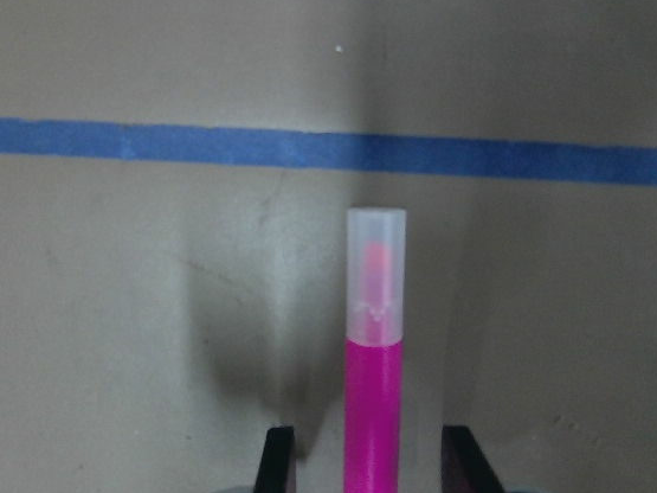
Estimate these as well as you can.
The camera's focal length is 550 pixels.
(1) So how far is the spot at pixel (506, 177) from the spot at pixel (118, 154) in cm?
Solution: Approximately 10.7 cm.
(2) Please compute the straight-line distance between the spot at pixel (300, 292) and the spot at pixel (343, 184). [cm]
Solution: About 3.3 cm, straight-line.
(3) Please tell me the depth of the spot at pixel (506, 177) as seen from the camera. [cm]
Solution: 15.0 cm.
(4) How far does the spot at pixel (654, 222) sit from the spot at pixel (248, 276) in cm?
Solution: Close to 11.3 cm.
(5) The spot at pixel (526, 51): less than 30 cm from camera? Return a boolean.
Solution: true
